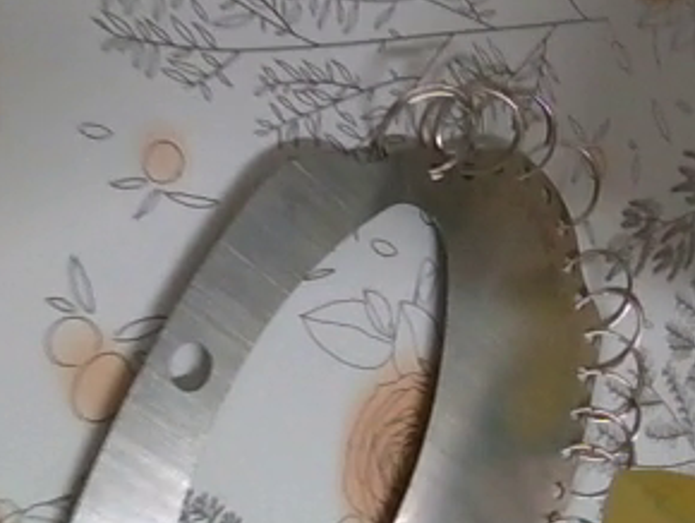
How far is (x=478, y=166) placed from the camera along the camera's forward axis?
9.01 inches

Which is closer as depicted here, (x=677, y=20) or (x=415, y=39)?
(x=415, y=39)

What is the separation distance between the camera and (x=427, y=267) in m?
0.218

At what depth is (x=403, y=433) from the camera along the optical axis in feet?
0.696

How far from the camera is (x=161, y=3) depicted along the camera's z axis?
0.568ft

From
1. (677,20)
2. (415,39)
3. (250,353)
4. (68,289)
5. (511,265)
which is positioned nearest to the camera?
(68,289)

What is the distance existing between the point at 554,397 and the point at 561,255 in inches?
1.41

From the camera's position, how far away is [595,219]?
0.258 meters

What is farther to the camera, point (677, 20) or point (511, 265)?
point (677, 20)

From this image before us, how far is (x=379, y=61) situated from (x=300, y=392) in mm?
75

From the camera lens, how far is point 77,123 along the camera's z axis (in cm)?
16.2

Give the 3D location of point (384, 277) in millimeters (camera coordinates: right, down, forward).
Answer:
(8, 3, 209)

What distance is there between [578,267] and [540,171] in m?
0.029

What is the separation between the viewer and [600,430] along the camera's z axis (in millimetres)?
257

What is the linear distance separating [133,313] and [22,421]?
1.06 inches

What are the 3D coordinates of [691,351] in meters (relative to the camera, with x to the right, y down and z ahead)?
(0.100, 0.026, 0.286)

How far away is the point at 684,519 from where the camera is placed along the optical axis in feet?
0.269

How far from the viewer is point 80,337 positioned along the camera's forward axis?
0.163 metres

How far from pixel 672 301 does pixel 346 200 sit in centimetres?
12.5

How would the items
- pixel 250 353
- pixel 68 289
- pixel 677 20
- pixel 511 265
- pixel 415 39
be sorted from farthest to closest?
1. pixel 677 20
2. pixel 511 265
3. pixel 415 39
4. pixel 250 353
5. pixel 68 289

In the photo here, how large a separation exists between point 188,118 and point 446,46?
0.246 feet

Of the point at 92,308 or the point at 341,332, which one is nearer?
the point at 92,308

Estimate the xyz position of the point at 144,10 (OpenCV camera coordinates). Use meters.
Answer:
(-0.038, -0.047, 0.171)
